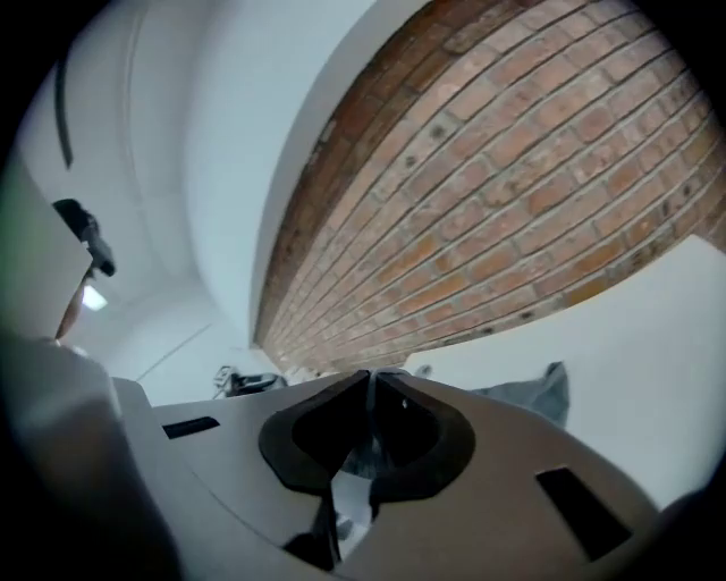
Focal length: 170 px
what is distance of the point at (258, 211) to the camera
48 cm
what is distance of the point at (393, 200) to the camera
39 cm
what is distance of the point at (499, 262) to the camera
32 cm
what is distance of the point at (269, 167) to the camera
36 cm
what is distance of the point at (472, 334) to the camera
43 cm
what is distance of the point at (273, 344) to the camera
164 cm
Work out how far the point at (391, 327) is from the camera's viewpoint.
59 cm
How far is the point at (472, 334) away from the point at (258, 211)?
76 cm
